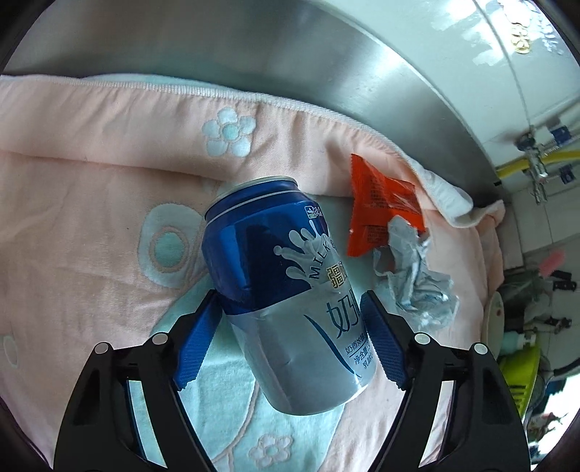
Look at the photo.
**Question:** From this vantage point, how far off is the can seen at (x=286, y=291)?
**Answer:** roughly 8.8 centimetres

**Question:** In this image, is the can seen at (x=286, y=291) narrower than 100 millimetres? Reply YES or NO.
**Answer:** YES

